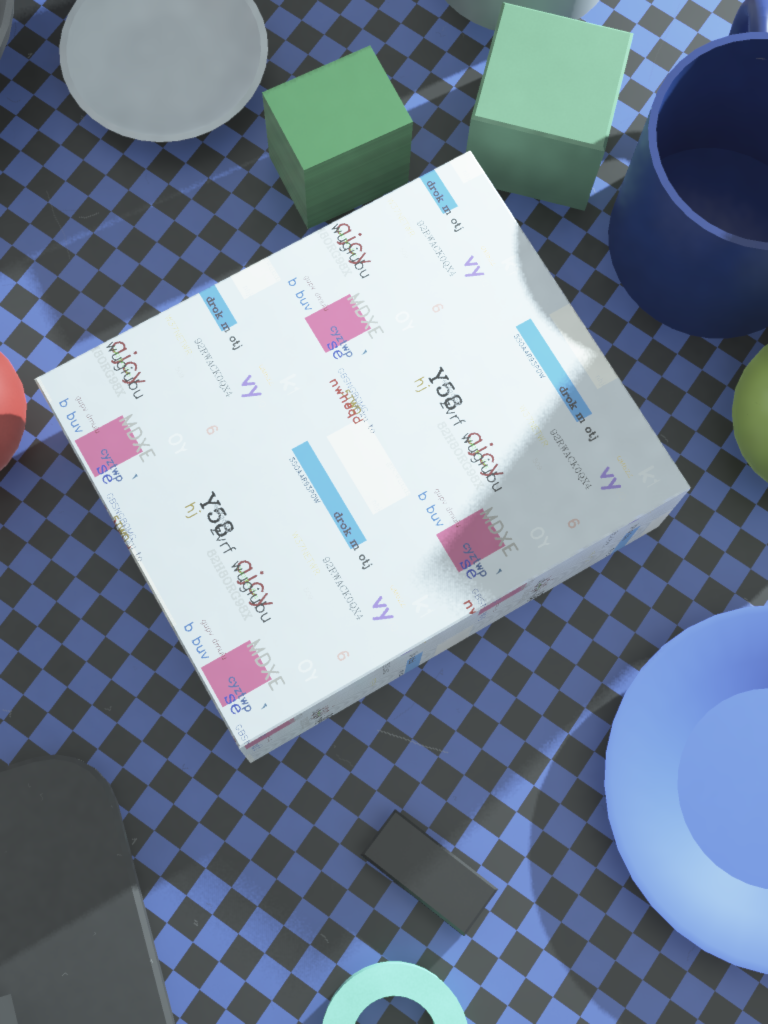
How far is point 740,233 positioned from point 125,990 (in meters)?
0.400

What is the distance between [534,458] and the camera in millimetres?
548

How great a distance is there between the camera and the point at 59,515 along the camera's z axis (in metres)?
0.602

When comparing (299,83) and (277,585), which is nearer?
(277,585)

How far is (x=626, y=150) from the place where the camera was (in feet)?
2.128

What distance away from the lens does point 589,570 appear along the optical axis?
601 millimetres

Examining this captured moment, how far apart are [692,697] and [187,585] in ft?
0.670

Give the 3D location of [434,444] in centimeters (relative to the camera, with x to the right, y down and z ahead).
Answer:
(1.9, -2.5, 54.8)

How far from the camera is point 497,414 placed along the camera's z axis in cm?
55.2

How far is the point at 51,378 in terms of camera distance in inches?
21.72

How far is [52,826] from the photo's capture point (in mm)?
561

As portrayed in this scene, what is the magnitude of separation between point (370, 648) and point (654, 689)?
121mm

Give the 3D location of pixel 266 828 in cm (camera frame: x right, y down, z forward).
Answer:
(-4.6, 12.3, 57.2)

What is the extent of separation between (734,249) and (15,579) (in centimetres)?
31.0

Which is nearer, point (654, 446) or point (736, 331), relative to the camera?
point (654, 446)

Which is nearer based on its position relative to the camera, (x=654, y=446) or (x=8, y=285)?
(x=654, y=446)

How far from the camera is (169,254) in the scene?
63.2 cm
